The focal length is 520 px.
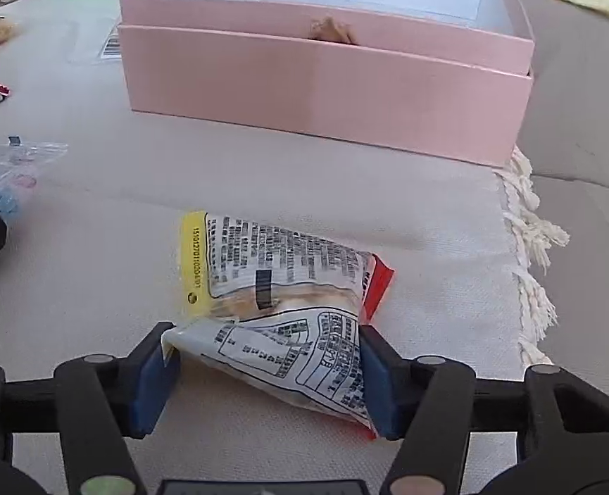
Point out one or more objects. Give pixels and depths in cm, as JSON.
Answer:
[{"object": "yellow-and-white snack packet", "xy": [284, 300], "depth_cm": 13.4}]

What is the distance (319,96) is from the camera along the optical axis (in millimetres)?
233

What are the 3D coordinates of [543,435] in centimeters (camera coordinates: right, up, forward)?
(3.6, -2.8, 6.8)

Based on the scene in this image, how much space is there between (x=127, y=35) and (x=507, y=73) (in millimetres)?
177

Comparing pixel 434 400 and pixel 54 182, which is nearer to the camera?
pixel 434 400

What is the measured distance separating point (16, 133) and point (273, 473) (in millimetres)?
217

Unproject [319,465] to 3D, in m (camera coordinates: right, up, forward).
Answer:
(0.005, -0.062, 0.141)

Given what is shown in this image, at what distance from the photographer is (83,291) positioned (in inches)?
7.01

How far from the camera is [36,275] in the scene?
0.595ft

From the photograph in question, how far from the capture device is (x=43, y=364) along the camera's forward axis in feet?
0.512

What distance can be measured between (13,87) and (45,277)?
168 mm

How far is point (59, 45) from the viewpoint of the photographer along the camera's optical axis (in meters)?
0.319

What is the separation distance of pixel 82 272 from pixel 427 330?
0.127 meters

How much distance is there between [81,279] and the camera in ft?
0.597

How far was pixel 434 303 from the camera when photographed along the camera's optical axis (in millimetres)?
184

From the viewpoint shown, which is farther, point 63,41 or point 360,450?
point 63,41

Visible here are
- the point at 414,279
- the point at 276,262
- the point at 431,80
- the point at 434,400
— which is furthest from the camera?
the point at 431,80

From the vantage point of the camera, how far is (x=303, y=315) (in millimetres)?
131
